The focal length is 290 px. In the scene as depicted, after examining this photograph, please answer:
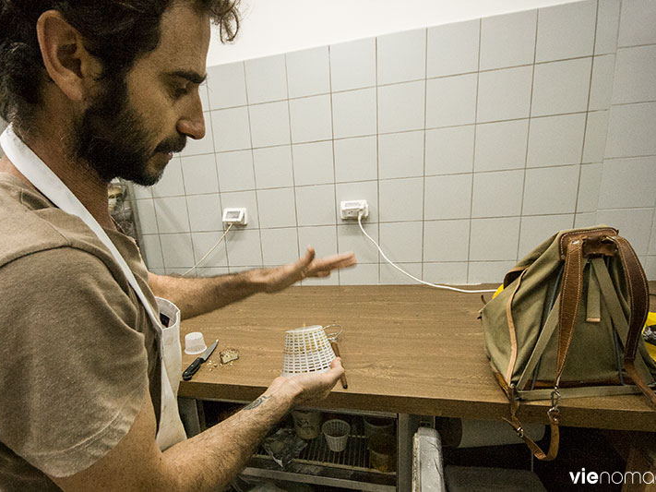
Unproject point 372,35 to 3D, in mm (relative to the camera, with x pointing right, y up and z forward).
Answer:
(175, 845, 1189)

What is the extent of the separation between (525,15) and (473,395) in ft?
4.25

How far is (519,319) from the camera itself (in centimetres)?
72

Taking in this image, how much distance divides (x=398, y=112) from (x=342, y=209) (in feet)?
1.51

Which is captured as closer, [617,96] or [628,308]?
[628,308]

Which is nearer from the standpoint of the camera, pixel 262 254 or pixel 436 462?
pixel 436 462

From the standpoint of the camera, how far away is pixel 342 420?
1.09 meters

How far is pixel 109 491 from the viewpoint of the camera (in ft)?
1.20

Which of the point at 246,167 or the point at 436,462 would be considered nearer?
the point at 436,462

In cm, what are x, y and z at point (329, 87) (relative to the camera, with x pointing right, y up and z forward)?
(1, 68, 126)

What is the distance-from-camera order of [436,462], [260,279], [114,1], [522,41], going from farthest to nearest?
[522,41] → [260,279] → [436,462] → [114,1]

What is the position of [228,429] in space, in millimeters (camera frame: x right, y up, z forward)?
(-198, -362, 574)

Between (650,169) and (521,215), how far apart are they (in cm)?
45

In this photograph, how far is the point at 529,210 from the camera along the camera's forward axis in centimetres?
124

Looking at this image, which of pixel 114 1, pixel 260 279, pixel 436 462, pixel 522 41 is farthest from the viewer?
pixel 522 41

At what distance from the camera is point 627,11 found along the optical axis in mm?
1050

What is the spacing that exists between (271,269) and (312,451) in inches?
27.6

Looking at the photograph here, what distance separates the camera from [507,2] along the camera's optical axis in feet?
3.59

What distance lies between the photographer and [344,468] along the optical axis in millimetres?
958

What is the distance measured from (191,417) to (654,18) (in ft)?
6.62

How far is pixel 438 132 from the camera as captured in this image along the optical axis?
4.04 ft

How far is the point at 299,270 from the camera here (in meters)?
0.84

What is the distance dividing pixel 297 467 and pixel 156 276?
78 centimetres
